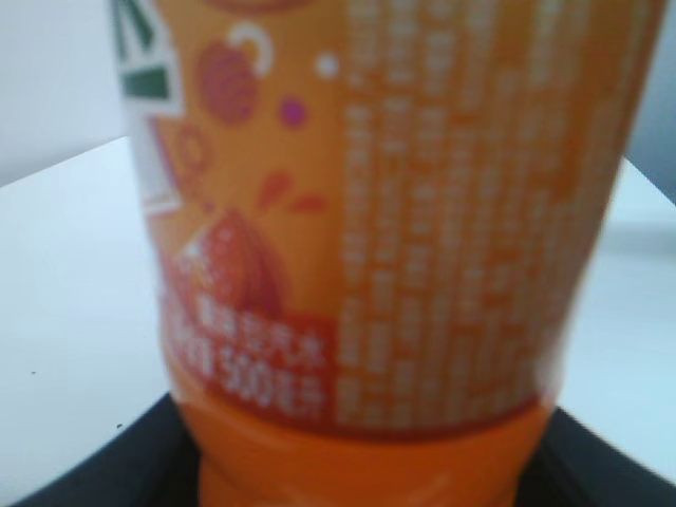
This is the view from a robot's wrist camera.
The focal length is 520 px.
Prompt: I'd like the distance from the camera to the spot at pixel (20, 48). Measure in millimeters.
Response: 370

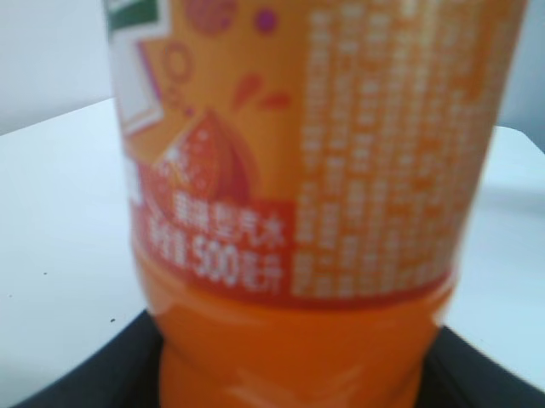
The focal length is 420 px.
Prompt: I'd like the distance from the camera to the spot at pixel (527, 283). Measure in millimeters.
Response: 184

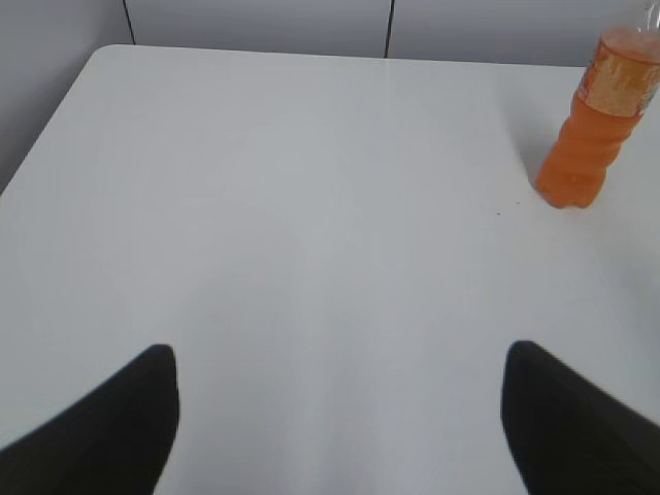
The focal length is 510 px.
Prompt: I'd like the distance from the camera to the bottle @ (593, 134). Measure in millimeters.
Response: 440

